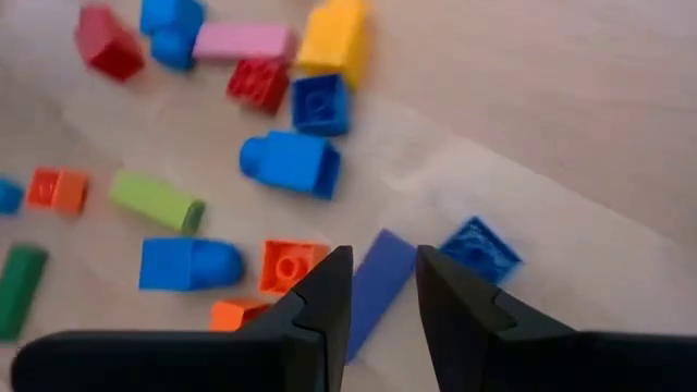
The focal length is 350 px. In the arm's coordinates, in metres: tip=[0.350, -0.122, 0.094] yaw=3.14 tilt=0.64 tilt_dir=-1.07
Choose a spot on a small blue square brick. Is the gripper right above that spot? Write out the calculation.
Small blue square brick: pixel (480, 245)
Where the gripper would land: (428, 262)
Offset right in the image ≈ 0.029 m
Offset up in the image ≈ 0.008 m
Image right, in the arm's axes = (cos(yaw), sin(yaw)) = (cos(3.14), sin(3.14)) = (-1.000, 0.002)
Image up, in the arm's axes = (-sin(yaw), cos(yaw)) = (-0.002, -1.000)
Move = offset right × image right + offset up × image up = 0.029 × (-1.000, 0.002) + 0.008 × (-0.002, -1.000) = (-0.029, -0.008) m
New position = tip + move = (0.350, -0.122) + (-0.029, -0.008) = (0.321, -0.130) m
Distance to move = √((-0.029)² + (-0.008)²) = 0.030 m
Lined up (within 0.02 m)? 0.030 ≥ 0.02, so no
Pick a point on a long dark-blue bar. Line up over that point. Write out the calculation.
Long dark-blue bar: pixel (375, 285)
Where the gripper would land: (428, 262)
Offset right in the image ≈ -0.026 m
Offset up in the image ≈ -0.012 m
Image right, in the arm's axes = (cos(yaw), sin(yaw)) = (cos(3.14), sin(3.14)) = (-1.000, 0.002)
Image up, in the arm's axes = (-sin(yaw), cos(yaw)) = (-0.002, -1.000)
Move = offset right × image right + offset up × image up = -0.026 × (-1.000, 0.002) + (-0.012) × (-0.002, -1.000) = (0.026, 0.012) m
New position = tip + move = (0.350, -0.122) + (0.026, 0.012) = (0.376, -0.110) m
Distance to move = √(0.026² + 0.012²) = 0.029 m
Lined up already (within 0.02 m)? 0.029 ≥ 0.02, so no
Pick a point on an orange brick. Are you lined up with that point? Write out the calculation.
Orange brick: pixel (288, 265)
Where the gripper would land: (428, 262)
Offset right in the image ≈ -0.077 m
Offset up in the image ≈ -0.001 m
Image right, in the arm's axes = (cos(yaw), sin(yaw)) = (cos(3.14), sin(3.14)) = (-1.000, 0.002)
Image up, in the arm's axes = (-sin(yaw), cos(yaw)) = (-0.002, -1.000)
Move = offset right × image right + offset up × image up = -0.077 × (-1.000, 0.002) + (-0.001) × (-0.002, -1.000) = (0.077, 0.001) m
New position = tip + move = (0.350, -0.122) + (0.077, 0.001) = (0.427, -0.121) m
Distance to move = √(0.077² + 0.001²) = 0.077 m
Lined up (within 0.02 m)? 0.077 ≥ 0.02, so no
